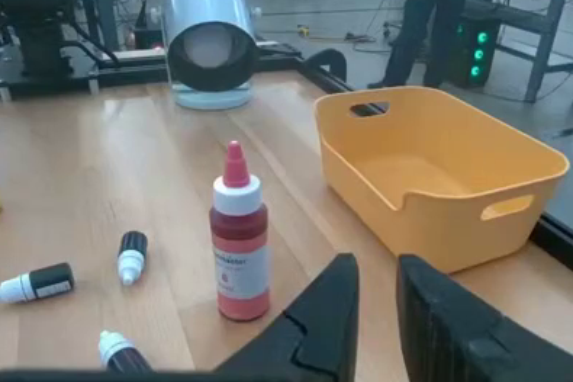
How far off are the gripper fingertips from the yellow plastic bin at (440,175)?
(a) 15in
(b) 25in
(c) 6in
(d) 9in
a

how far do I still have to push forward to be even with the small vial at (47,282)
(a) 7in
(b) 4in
a

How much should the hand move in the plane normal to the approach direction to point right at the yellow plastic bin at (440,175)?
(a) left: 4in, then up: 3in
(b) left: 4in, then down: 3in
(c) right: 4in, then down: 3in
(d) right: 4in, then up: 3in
c

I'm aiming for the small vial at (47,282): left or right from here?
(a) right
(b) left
b

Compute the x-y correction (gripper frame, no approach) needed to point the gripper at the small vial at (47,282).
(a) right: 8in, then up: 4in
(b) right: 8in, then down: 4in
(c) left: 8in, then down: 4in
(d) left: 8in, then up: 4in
c

